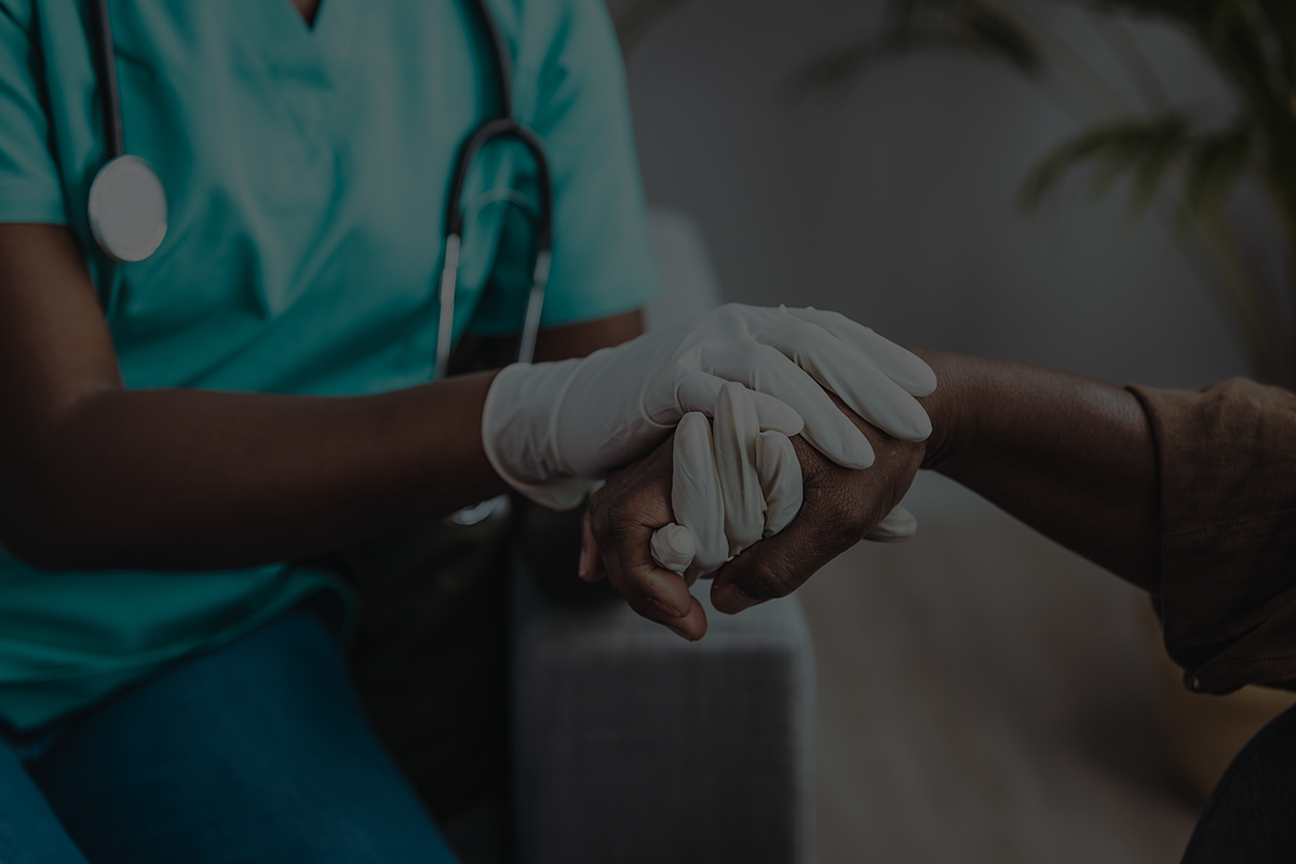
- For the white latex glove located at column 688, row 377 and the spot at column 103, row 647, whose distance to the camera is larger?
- The spot at column 103, row 647, I'd say.
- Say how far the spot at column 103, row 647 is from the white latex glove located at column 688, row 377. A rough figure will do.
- Just about 42 cm.
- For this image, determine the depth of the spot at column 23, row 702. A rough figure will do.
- Close to 81 cm.
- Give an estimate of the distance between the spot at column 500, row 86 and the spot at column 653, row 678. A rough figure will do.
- approx 39 cm
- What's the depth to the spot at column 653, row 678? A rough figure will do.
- Close to 80 cm.
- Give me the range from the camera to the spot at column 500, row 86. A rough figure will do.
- 89 cm, roughly.
